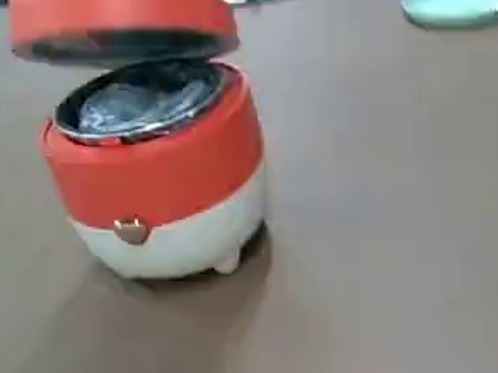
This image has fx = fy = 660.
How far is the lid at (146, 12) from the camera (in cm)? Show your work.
Actual size ≈ 16.0 cm
Edges: (11, 23), (229, 6)
Apparent size = √((229 - 11)² + (23 - 6)²) = 219 px
Depth = focal length · actual size / apparent size = 660 · 16.0 / 219 = 48.2 cm
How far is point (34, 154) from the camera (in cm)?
86.8
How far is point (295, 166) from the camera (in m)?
0.745
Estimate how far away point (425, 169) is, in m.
0.700
